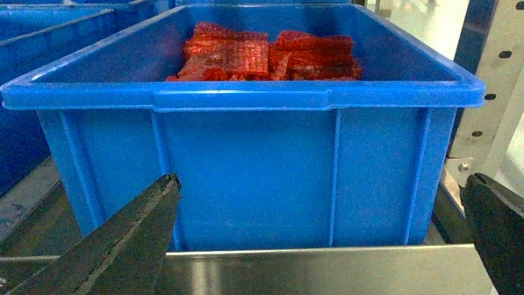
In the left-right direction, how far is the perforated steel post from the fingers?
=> right: 7.7 inches
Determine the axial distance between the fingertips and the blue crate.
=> 5.2 inches
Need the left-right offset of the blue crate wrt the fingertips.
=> left: 1.6 inches
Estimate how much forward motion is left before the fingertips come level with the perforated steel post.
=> 9.7 inches
